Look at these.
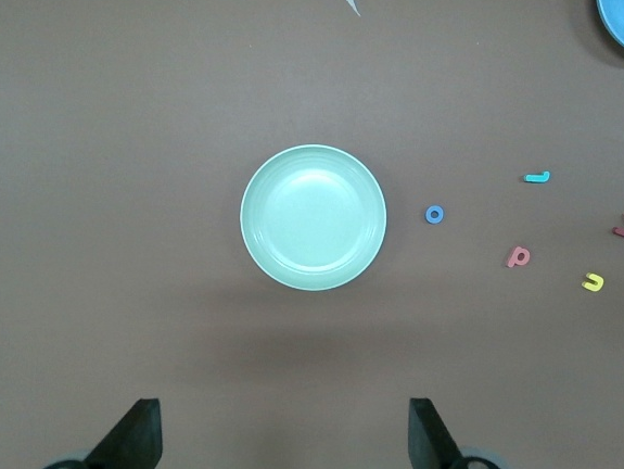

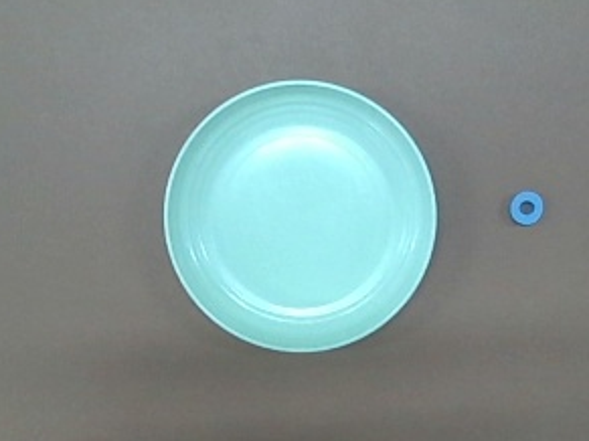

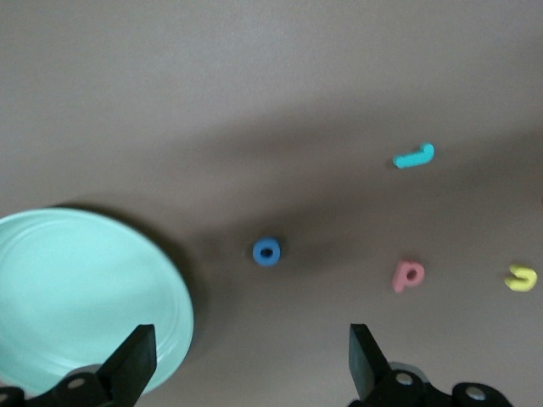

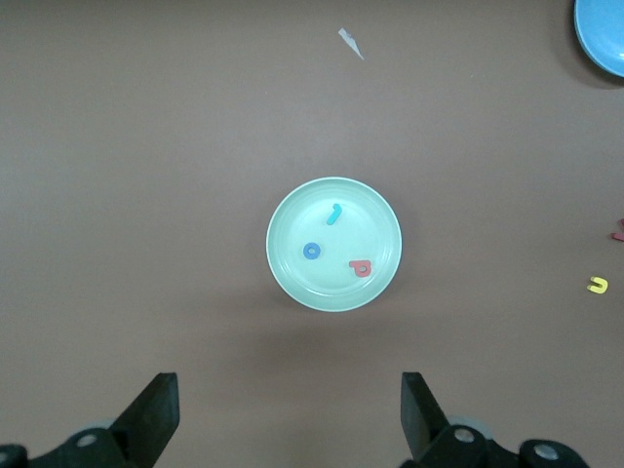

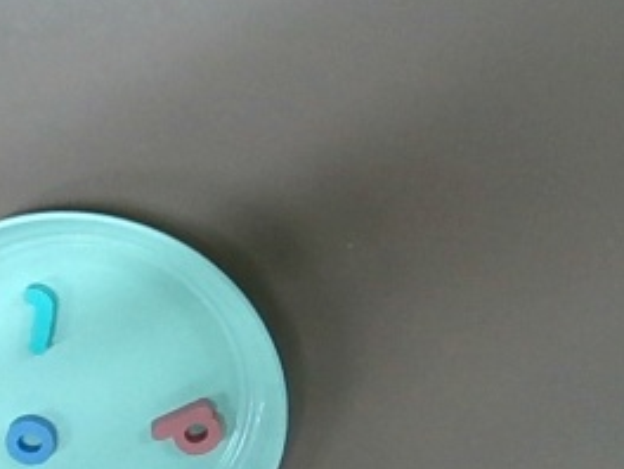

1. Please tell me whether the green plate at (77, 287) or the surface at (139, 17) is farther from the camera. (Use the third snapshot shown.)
the green plate at (77, 287)
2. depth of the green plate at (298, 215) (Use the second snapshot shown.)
0.586 meters
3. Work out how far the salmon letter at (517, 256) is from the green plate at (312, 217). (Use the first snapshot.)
0.299 meters
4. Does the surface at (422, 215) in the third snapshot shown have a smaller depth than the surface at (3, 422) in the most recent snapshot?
yes
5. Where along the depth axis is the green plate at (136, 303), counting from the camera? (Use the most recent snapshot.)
0.414 meters
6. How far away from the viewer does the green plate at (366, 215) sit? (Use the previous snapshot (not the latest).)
0.561 meters
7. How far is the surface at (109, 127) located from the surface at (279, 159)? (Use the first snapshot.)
0.239 meters
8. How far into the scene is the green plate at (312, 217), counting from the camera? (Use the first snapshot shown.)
0.586 meters
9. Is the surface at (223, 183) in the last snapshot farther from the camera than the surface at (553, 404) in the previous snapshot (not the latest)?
no
